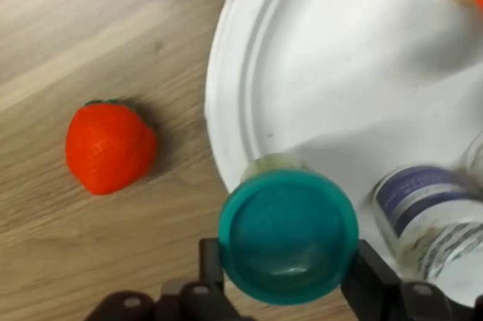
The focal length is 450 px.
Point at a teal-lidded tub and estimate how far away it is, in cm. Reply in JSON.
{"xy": [289, 234], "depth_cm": 16.5}
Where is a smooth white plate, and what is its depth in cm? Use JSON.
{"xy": [334, 86], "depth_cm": 22.6}
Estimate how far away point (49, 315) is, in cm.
31.6
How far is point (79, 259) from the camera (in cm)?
29.3
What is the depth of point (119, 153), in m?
0.21
